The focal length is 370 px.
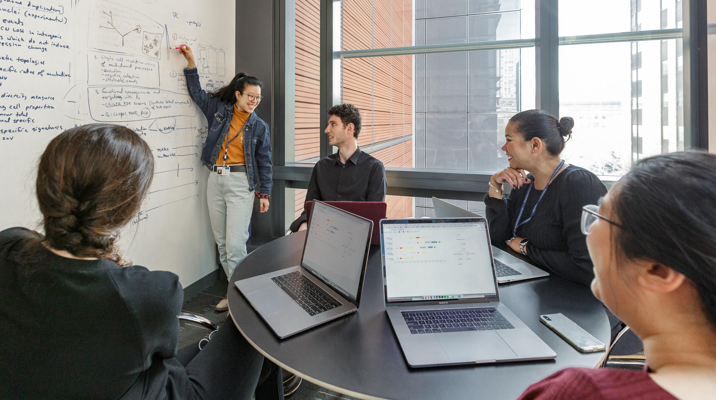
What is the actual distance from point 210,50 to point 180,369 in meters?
2.79

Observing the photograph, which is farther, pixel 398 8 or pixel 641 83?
pixel 398 8

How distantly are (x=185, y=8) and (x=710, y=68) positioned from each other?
12.1ft

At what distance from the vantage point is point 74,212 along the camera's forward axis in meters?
0.88

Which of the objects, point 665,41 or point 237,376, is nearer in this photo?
point 237,376

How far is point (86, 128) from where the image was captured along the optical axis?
93 centimetres

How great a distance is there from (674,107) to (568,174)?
167 cm

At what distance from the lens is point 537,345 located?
3.13ft

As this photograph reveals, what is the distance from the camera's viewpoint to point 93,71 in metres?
2.11

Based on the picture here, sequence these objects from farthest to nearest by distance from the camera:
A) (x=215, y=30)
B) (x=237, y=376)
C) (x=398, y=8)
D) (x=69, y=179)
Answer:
1. (x=398, y=8)
2. (x=215, y=30)
3. (x=237, y=376)
4. (x=69, y=179)

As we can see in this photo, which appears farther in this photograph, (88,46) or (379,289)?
(88,46)

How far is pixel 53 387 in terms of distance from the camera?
0.82 meters

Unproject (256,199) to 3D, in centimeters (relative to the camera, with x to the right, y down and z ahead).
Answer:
(-96, 0, 350)

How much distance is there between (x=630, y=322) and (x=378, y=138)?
364cm

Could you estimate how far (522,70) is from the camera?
296cm

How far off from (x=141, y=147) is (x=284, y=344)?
2.16ft

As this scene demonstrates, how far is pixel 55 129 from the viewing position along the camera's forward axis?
6.26 feet

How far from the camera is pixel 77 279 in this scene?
822mm

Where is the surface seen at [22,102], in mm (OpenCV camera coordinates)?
(-1580, -458, 1747)

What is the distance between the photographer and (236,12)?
3.40 meters

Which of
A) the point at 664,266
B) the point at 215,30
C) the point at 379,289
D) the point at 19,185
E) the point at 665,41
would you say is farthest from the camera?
the point at 215,30

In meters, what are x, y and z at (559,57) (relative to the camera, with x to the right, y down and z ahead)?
(1.51, -1.07, 2.79)

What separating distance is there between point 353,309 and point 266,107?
8.77 ft
